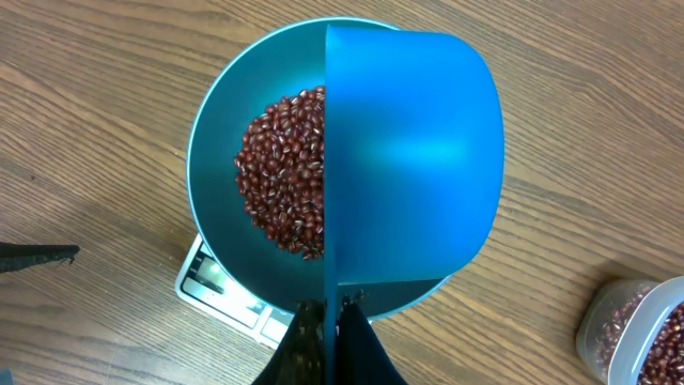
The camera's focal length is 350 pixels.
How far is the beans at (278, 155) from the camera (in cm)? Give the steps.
Actual size ≈ 9.8 cm
Edge pixels: (277, 247), (279, 100)
Size in pixels = sqrt((279 - 277)^2 + (247 - 100)^2) = 147 px
Distance from the camera = focal length * actual size / size in pixels = 350 * 9.8 / 147 = 23.3 cm
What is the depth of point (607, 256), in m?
0.292
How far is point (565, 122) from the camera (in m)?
0.289
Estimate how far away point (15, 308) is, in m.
0.289
